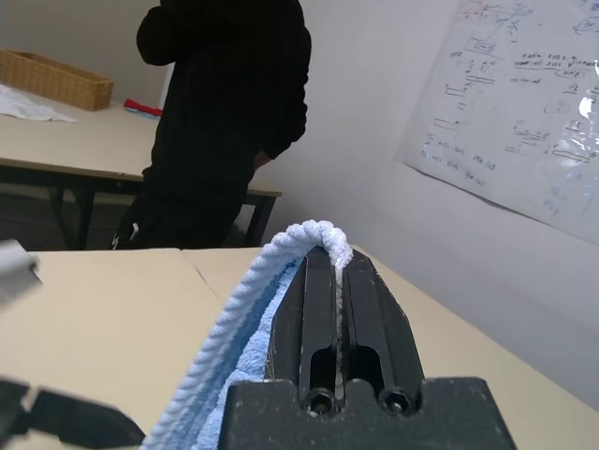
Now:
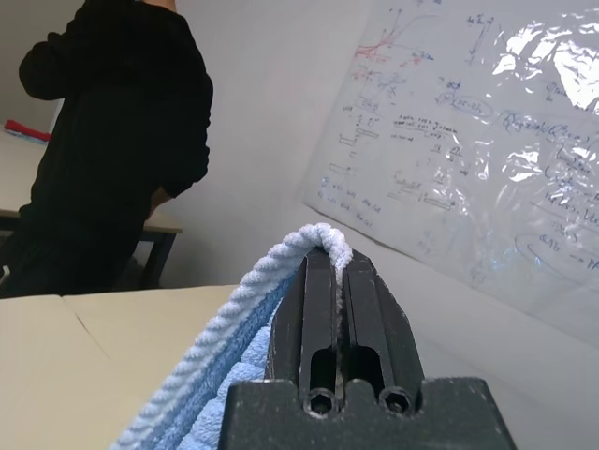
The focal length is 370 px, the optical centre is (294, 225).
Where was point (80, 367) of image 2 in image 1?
[202, 311]
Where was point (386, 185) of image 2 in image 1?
[502, 138]
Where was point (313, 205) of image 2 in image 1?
[415, 166]
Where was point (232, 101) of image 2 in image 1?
[326, 61]
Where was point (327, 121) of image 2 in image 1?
[431, 71]
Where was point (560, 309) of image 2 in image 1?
out of view
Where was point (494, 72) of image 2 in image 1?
out of view
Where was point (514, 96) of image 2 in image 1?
out of view
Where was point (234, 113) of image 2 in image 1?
[328, 74]
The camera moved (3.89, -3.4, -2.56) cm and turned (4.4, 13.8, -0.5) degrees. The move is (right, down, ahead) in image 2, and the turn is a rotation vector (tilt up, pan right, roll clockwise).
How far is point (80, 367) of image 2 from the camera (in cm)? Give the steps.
Match in image 1: (202, 311)
Lens distortion: small
With the camera's turn undone = (202, 311) rotated by (-4.4, -13.8, 0.5) degrees = (95, 350)
Parallax in y = 350 − 367 = -17 px
Pixels from centre = 350 − 225 = 125 px
Depth = (focal length × move down − pixels from centre × move ahead) ÷ parallax = (370 × (-3.4) − 125 × (-2.56)) ÷ (-17) = (-1258 − (-320)) ÷ (-17) = -938 ÷ (-17) = 55.2 cm
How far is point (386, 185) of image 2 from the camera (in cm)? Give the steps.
Match in image 1: (502, 138)
Lens distortion: small
With the camera's turn undone = (502, 138) rotated by (-4.4, -13.8, 0.5) degrees = (395, 176)
Parallax in x = 395 − 386 = 9 px, too small to triangulate
Depth ≈ 140.1 cm
